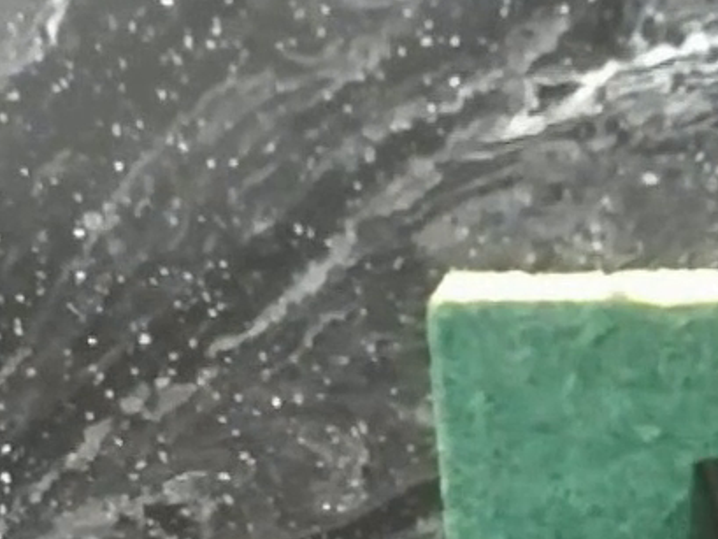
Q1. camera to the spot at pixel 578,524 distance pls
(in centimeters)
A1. About 17.9 centimeters.

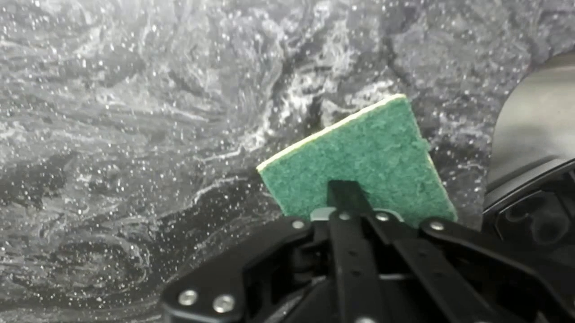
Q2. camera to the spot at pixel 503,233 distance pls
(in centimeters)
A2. About 31.9 centimeters.

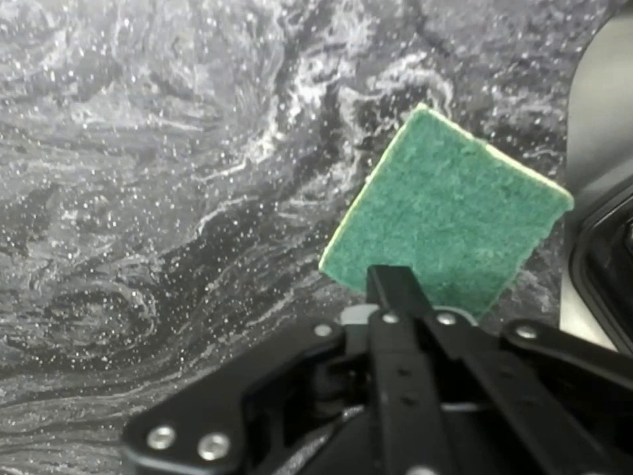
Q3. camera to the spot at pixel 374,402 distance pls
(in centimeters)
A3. About 9.1 centimeters.

